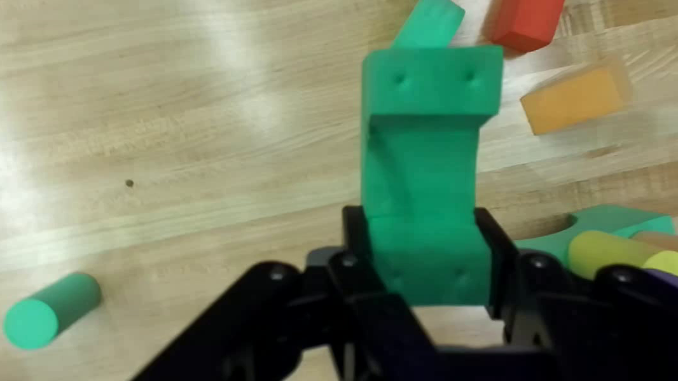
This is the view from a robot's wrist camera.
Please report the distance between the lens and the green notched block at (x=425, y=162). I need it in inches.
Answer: 6.0 in
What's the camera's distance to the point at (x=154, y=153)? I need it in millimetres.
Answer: 394 mm
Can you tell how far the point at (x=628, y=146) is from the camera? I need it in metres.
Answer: 0.437 m
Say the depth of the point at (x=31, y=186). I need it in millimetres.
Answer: 387 mm
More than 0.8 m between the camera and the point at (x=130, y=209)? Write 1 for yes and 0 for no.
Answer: 0
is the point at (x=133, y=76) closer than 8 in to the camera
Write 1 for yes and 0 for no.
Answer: 0
